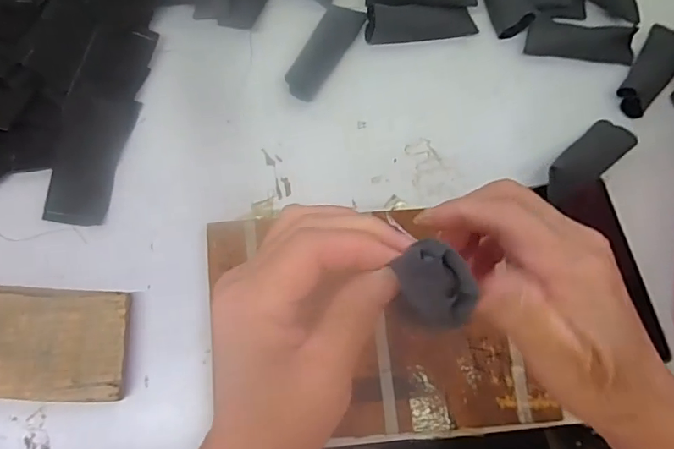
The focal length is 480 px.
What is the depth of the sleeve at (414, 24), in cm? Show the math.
Opposite edges: (365, 29), (477, 29)
True size ≈ 10.7 cm
Size in the image = 477 - 365 = 112 px
Distance from the camera = focal length * true size / size in the image = 480 * 10.7 / 112 = 45.9 cm
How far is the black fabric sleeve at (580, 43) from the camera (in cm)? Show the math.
Opposite edges: (525, 38), (632, 50)
True size ≈ 10.3 cm
Size in the image = sqrt((632 - 525)^2 + (50 - 38)^2) = 108 px
Distance from the camera = focal length * true size / size in the image = 480 * 10.3 / 108 = 45.8 cm
